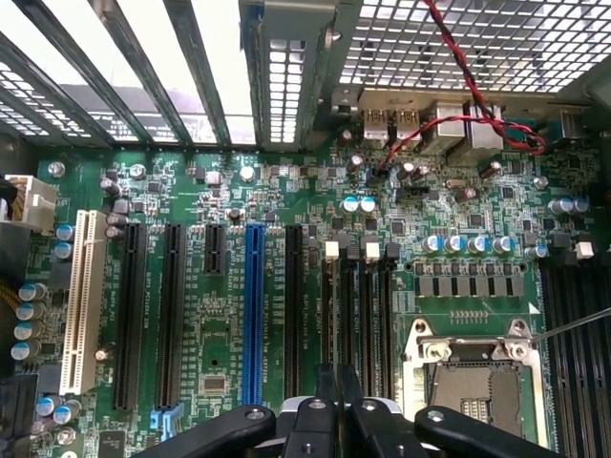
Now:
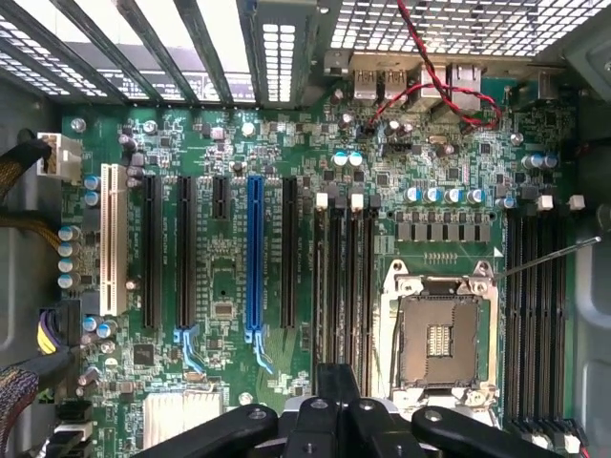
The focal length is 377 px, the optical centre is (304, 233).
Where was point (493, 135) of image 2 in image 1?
[514, 179]
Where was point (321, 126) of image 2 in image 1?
[327, 170]
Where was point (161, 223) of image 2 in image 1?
[144, 279]
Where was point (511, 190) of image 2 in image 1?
[540, 238]
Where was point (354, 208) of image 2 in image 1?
[369, 259]
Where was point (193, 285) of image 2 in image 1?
[178, 354]
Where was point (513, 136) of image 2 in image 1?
[536, 180]
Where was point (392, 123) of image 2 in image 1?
[407, 165]
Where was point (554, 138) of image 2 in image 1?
[580, 182]
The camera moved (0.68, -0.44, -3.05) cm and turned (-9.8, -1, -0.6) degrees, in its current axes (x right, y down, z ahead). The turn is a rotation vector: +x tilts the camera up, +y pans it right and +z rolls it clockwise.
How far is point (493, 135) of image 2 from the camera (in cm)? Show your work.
Match in image 1: (514, 179)
Lens distortion: small
Corrected for the turn = (514, 179) rotated by (9.8, 1, 0.6) degrees = (532, 112)
Shift in x = 532 - 493 = 39 px
Pixels from centre = 532 - 304 = 228 px
Depth = (focal length * move right - pixels from centre * move ahead) / shift = (377 * 0.68 - 228 * (-3.05)) / 39 = (256.36 - (-695.4)) / 39 = 951.76 / 39 = 24.4 cm
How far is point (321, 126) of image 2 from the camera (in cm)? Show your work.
Match in image 1: (327, 170)
Lens distortion: small
Corrected for the turn = (327, 170) rotated by (9.8, 1, 0.6) degrees = (336, 101)
Shift in y = 101 - 126 = -25 px
Pixels from centre = 101 - 233 = -132 px
Depth = (focal length * move down - pixels from centre * move ahead) / shift = (377 * (-0.44) - (-132) * (-3.05)) / (-25) = (-165.88 - 402.6) / (-25) = -568.48 / (-25) = 22.7 cm
